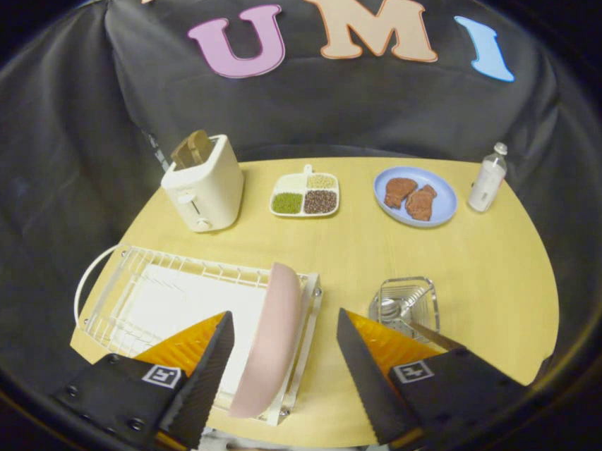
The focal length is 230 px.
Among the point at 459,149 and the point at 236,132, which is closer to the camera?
the point at 459,149

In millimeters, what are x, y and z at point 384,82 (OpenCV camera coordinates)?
(255, -486, 522)

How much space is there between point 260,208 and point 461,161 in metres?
0.653

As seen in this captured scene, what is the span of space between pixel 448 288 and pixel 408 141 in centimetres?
56.6

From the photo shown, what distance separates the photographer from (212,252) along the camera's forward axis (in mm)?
471

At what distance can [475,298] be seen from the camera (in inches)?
12.09

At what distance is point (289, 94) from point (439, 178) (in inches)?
20.62

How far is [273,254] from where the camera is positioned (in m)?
0.446

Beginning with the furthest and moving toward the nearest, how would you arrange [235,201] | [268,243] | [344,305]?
[235,201] > [268,243] > [344,305]

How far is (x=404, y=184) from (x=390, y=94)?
33.9 cm

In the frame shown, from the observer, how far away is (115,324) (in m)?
0.338

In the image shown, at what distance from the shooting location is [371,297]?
14.01 inches

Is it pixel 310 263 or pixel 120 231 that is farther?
pixel 120 231

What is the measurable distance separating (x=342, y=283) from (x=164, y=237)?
0.459 m

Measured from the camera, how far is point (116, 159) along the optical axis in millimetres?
645

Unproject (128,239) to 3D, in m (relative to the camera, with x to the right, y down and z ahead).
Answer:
(-0.514, 0.049, 0.548)

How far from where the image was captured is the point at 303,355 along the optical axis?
0.932ft

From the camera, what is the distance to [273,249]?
0.455 meters

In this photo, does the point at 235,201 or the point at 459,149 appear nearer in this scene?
the point at 235,201

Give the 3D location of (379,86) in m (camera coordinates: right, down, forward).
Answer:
(0.240, -0.474, 0.539)

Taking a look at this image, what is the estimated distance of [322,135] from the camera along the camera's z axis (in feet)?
2.400

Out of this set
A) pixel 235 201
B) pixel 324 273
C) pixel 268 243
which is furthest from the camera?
pixel 235 201

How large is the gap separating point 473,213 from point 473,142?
35.0cm
